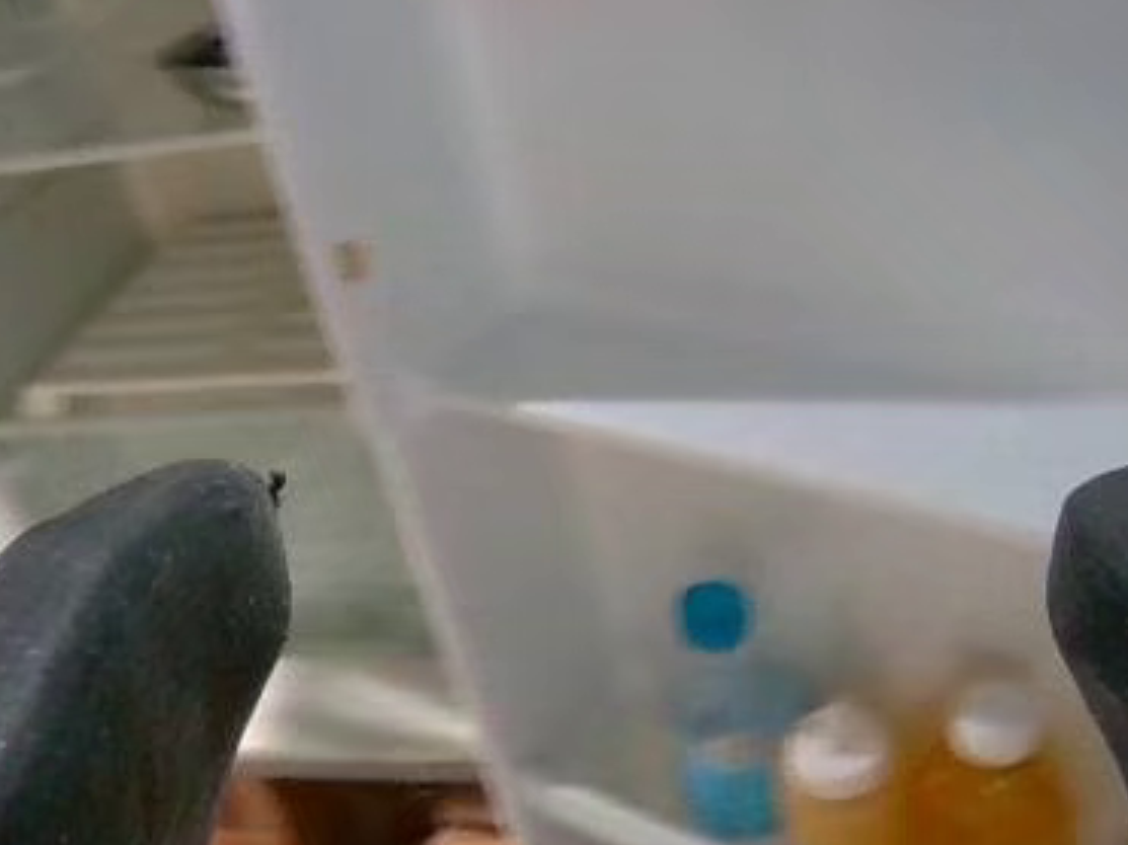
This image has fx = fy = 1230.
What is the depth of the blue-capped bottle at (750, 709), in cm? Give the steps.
Physical span ≈ 5.7 cm
Edges: (676, 709), (807, 709)
Span in pixels = 807 - 676 = 131 px
Distance = focal length × physical span / span in pixels = 1230 × 5.7 / 131 = 53.5 cm
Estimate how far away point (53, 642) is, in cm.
6.6
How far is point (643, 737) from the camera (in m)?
0.621
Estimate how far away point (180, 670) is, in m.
0.080
